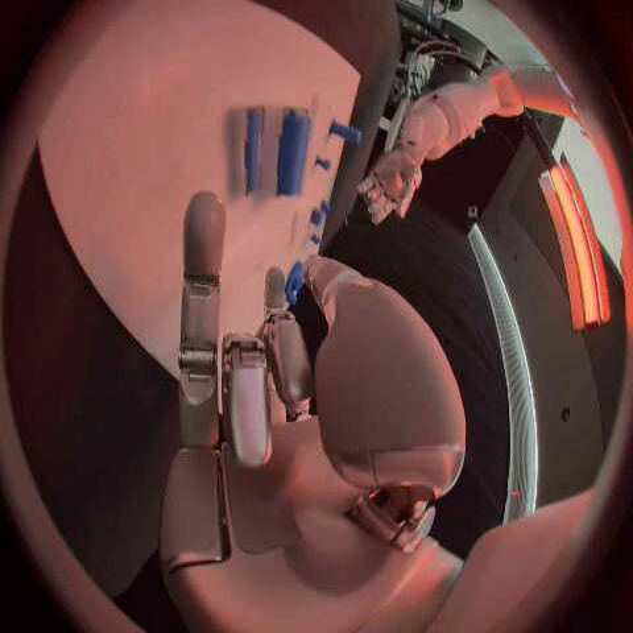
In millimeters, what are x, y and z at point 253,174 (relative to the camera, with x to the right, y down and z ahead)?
(-44, -83, 111)

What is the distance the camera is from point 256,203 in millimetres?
152

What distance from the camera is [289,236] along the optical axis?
0.837 ft

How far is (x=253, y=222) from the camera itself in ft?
0.530

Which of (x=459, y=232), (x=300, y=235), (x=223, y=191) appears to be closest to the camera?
(x=223, y=191)

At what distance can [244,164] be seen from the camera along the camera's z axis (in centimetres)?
10.6

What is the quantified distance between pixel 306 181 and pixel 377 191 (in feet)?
0.721

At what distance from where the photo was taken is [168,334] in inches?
4.30

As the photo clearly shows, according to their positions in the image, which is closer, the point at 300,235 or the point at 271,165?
the point at 271,165

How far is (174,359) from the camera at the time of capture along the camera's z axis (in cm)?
12.3

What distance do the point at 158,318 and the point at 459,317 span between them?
5.450 ft

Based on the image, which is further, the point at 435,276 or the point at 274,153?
the point at 435,276

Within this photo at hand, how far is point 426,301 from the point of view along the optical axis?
3.679 feet

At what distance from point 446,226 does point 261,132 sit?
9.003ft

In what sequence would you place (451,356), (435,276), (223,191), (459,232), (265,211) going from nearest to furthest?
(223,191)
(265,211)
(451,356)
(435,276)
(459,232)

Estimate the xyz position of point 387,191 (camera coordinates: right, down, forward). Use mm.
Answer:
(170, -229, 351)

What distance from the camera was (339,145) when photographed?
257mm

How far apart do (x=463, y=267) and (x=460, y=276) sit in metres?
0.228

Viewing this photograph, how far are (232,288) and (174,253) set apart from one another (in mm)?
80

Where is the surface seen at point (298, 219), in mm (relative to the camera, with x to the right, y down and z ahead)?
(-22, -117, 255)

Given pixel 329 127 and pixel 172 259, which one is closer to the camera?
pixel 172 259

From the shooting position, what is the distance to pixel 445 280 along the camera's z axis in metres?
1.315

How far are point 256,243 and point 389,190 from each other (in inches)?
13.13
